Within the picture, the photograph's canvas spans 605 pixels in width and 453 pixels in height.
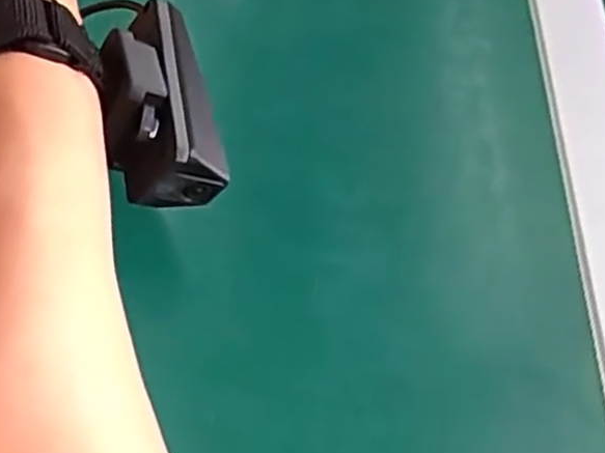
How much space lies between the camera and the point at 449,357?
31.4 centimetres

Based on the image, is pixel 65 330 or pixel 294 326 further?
pixel 294 326

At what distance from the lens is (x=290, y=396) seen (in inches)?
11.19

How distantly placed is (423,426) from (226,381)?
0.071m

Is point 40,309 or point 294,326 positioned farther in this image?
point 294,326

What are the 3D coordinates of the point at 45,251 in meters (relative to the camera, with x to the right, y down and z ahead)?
(-0.062, 0.006, 0.182)

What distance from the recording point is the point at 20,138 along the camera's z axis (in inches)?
7.58

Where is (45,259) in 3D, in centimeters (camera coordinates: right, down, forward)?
(-6.2, 0.8, 18.2)

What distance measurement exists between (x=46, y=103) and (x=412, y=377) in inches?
6.68

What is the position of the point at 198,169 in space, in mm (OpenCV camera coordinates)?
(-34, -18, 249)

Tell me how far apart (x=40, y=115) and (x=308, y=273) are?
0.453 ft

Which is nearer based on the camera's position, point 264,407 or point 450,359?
point 264,407

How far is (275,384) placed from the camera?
0.936 feet

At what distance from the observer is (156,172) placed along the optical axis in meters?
0.248

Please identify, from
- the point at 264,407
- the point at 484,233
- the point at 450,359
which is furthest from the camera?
the point at 484,233

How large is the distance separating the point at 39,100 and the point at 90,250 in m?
0.045

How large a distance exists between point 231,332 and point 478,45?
20.5cm

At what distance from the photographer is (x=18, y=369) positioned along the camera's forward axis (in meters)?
0.168

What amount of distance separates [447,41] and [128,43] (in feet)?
0.656

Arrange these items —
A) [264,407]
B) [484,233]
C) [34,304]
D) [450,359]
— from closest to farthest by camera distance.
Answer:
[34,304] → [264,407] → [450,359] → [484,233]

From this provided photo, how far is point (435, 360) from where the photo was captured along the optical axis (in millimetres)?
310

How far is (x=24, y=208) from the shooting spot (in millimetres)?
183

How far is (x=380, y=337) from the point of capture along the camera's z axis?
306 millimetres
